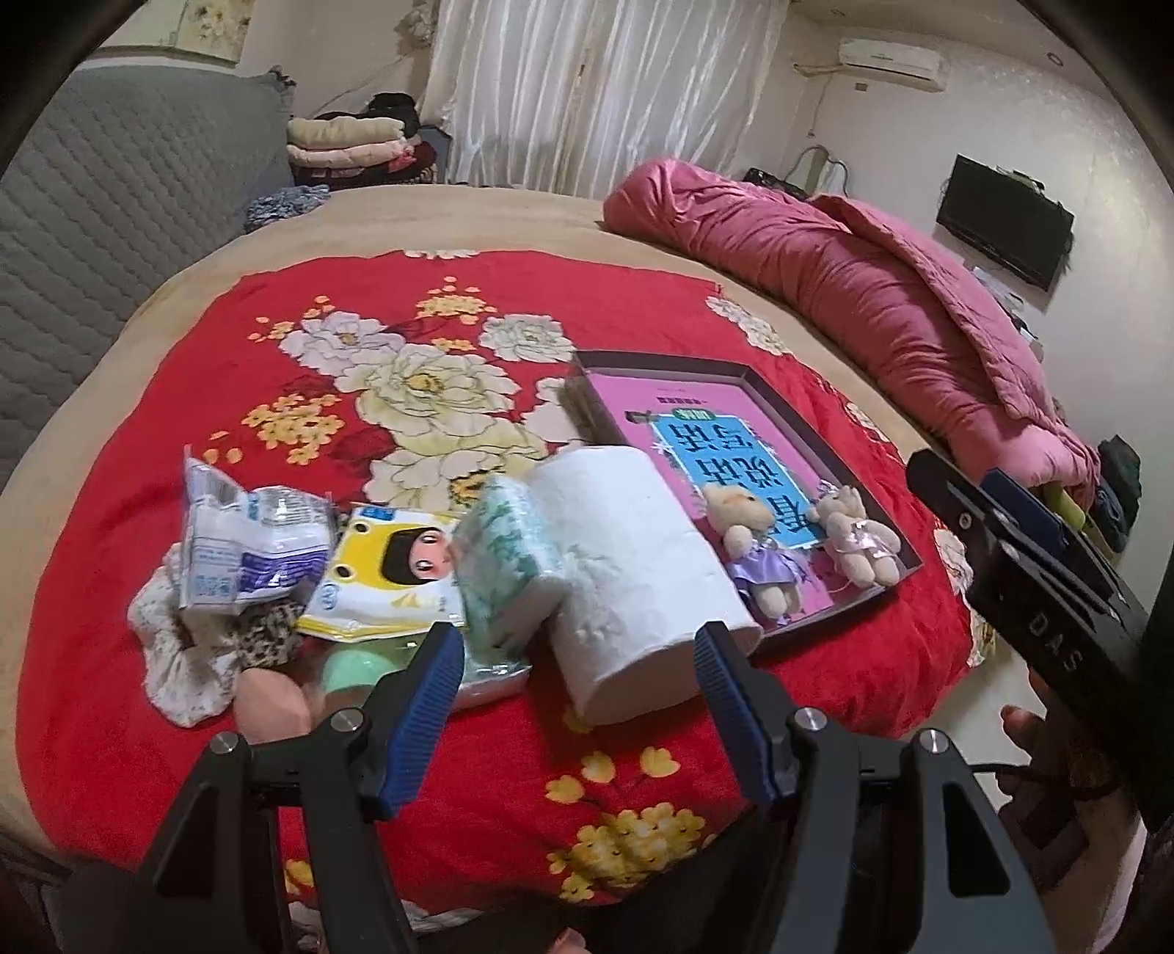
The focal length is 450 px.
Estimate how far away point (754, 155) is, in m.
2.34
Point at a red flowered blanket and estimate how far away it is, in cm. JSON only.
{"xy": [221, 381], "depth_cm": 32.1}
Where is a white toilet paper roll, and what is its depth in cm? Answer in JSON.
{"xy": [631, 565], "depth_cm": 18.7}
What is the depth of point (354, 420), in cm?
32.3
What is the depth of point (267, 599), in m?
0.18
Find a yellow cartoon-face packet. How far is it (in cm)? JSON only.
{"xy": [388, 572], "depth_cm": 20.6}
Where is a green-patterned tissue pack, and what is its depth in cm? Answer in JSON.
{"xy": [505, 565], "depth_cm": 18.6}
